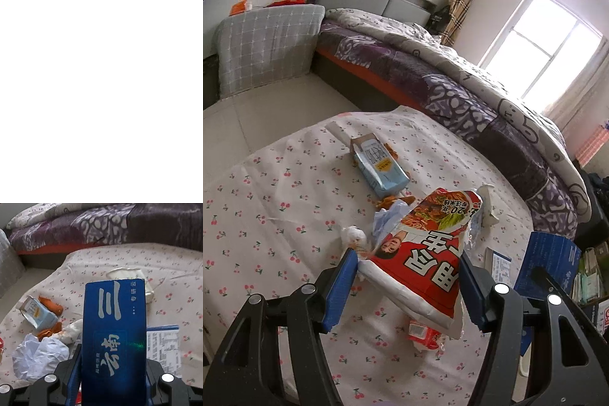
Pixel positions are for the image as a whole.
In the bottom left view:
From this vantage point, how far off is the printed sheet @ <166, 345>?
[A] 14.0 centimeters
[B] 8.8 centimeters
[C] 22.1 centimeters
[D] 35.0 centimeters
[C]
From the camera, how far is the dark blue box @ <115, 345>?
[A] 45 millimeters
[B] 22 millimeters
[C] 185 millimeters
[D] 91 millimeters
[D]
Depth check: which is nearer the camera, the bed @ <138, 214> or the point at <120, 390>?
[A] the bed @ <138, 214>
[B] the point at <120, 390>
[B]
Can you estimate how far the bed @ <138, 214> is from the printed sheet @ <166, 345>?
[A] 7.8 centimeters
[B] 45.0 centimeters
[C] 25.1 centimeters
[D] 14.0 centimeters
[B]
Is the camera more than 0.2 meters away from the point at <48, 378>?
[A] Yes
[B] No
[B]
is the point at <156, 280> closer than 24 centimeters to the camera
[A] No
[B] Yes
[A]
